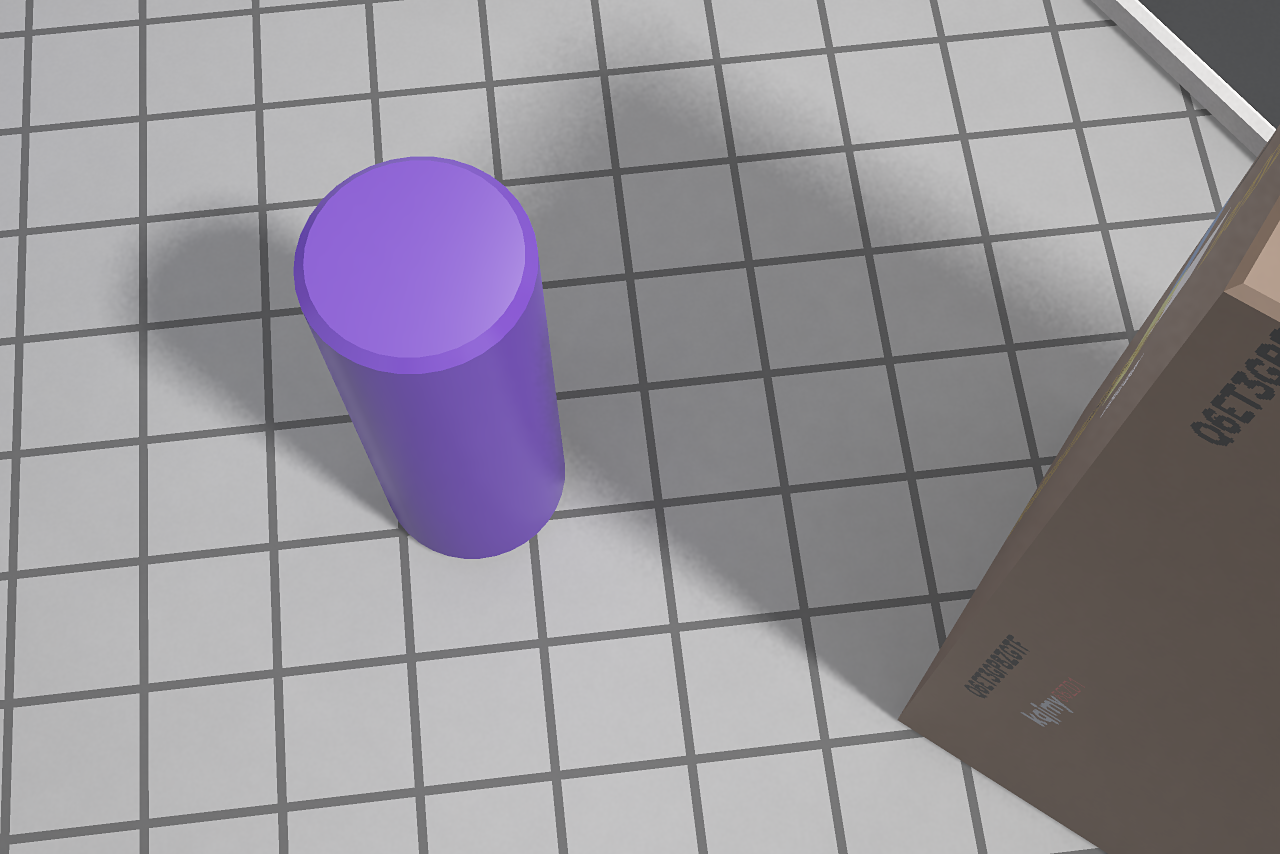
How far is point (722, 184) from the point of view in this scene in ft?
0.93

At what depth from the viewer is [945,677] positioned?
8.49 inches

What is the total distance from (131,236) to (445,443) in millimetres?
102

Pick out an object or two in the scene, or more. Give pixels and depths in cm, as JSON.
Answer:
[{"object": "cylinder", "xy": [439, 348], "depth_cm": 18.7}]

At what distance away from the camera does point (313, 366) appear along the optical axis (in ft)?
0.89

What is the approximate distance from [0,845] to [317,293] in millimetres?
111

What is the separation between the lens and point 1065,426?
267 millimetres

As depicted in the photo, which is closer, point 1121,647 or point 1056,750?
point 1121,647

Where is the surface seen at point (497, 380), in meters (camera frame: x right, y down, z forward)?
(-0.018, -0.006, 0.198)

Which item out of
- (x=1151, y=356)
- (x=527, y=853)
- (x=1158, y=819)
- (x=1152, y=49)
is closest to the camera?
(x=1151, y=356)

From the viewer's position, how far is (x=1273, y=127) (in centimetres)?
27.9

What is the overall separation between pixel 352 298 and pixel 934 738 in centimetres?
11.5

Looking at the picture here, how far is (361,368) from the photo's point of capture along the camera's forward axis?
0.619 feet

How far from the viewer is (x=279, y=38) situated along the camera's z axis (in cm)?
29.5

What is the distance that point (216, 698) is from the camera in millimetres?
250

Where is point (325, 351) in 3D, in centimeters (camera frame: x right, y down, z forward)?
(-3.8, -0.9, 19.4)

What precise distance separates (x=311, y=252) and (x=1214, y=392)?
11.1cm

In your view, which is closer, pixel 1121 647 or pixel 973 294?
pixel 1121 647
